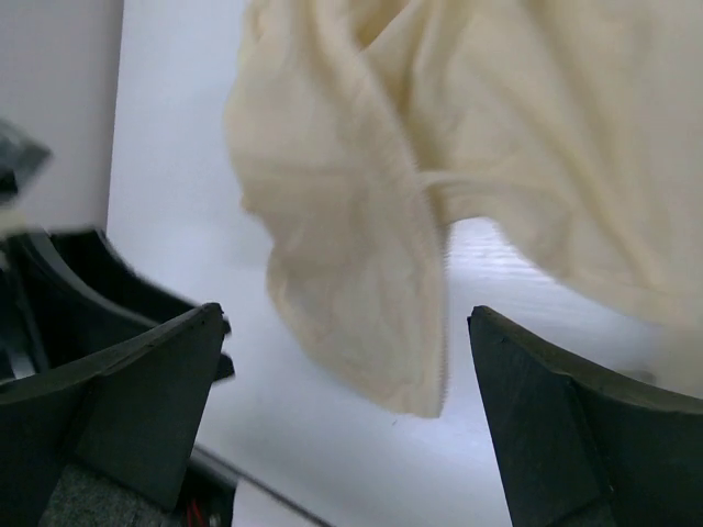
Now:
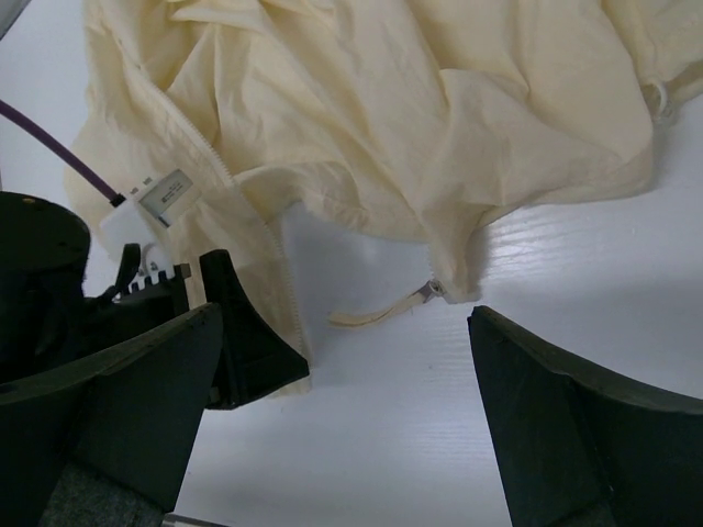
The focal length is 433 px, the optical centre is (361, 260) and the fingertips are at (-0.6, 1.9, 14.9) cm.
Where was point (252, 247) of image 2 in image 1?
[414, 249]
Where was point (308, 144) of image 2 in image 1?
[521, 160]
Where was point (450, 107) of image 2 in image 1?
out of view
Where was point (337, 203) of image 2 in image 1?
[546, 245]
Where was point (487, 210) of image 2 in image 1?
out of view
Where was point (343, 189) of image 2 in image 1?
[556, 229]
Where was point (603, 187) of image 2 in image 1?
out of view
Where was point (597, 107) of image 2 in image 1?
out of view
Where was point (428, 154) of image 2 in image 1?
out of view
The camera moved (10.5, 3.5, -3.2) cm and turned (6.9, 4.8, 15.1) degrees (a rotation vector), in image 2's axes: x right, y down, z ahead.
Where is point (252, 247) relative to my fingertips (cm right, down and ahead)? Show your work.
Match in image 1: (414, 249)
Lens distortion: small
Corrected for the turn = (414, 249) rotated by (-6.9, -4.8, -15.1) degrees = (380, 292)
Shift in x = 380 − 252 = 128 px
Pixels from centre = 380 − 361 = 19 px
Depth = (focal length × move right − pixels from centre × move ahead) / shift = (433 × 10.5 − 19 × (-3.2)) / 128 = (4546.5 − (-60.8)) / 128 = 4607.3 / 128 = 36.0 cm
Right of the camera = (x − centre x) × depth / focal length = (252 − 361) × 36.0 / 433 = -9.1 cm
Down from the camera = (y − centre y) × depth / focal length = (247 − 260) × 36.0 / 433 = -1.1 cm
Offset = (right, down, depth) − fingertips = (-9.1, -1.1, 36.0) − (-0.6, 1.9, 14.9) = (-8.5, -3.0, 21.1) cm
Between the fingers? no
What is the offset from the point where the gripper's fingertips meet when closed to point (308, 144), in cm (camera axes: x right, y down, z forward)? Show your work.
Match in image 1: (521, 160)
Lens distortion: small
Corrected for the turn = (521, 160) rotated by (-6.9, -4.8, -15.1) degrees = (455, 183)
Shift in x = 455 − 308 = 147 px
Pixels from centre = 455 − 361 = 94 px
Depth = (focal length × move right − pixels from centre × move ahead) / shift = (433 × 10.5 − 94 × (-3.2)) / 147 = (4546.5 − (-300.8)) / 147 = 4847.3 / 147 = 33.0 cm
Right of the camera = (x − centre x) × depth / focal length = (308 − 361) × 33.0 / 433 = -4.0 cm
Down from the camera = (y − centre y) × depth / focal length = (144 − 260) × 33.0 / 433 = -8.8 cm
Offset = (right, down, depth) − fingertips = (-4.0, -8.8, 33.0) − (-0.6, 1.9, 14.9) = (-3.4, -10.7, 18.1) cm
Between the fingers? no
